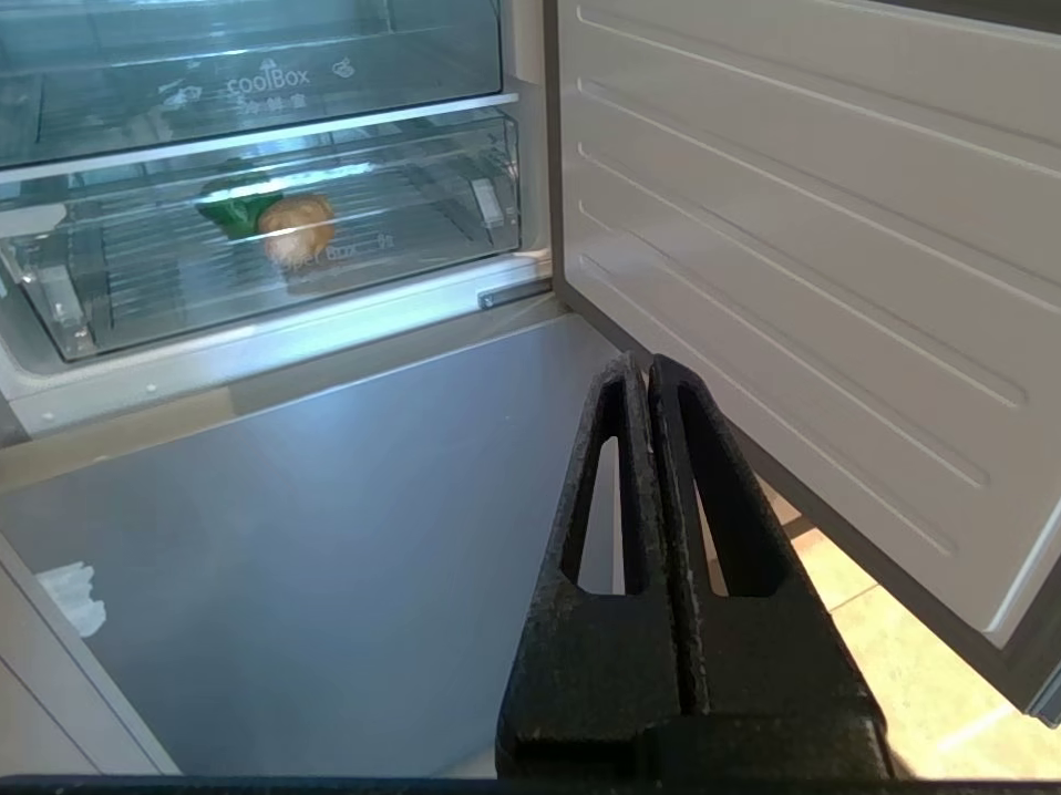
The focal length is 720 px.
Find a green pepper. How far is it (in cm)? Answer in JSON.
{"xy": [235, 212], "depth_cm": 65.8}
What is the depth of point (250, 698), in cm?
85.5
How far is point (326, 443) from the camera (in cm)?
72.2
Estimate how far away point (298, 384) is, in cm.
70.0
